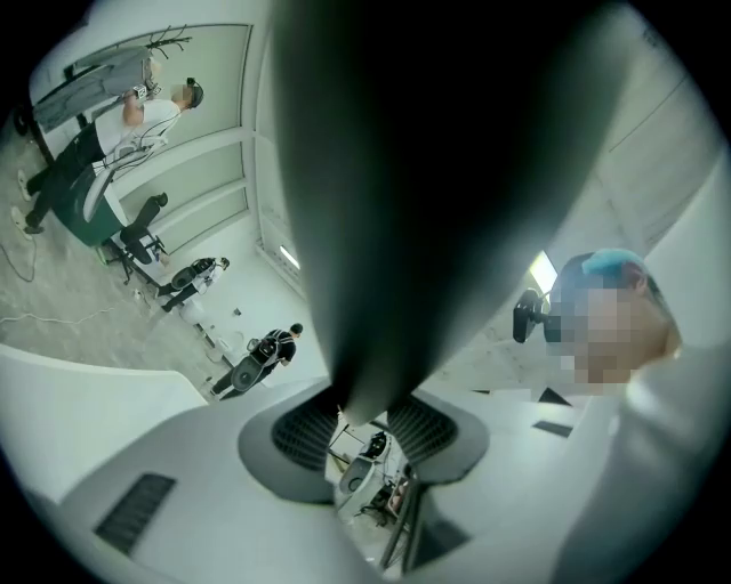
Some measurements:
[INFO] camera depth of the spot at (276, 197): 273.9 cm
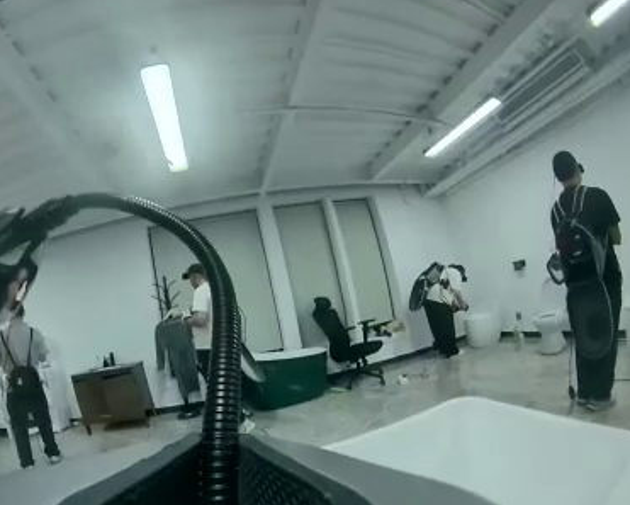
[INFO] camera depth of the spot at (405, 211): 420.2 cm
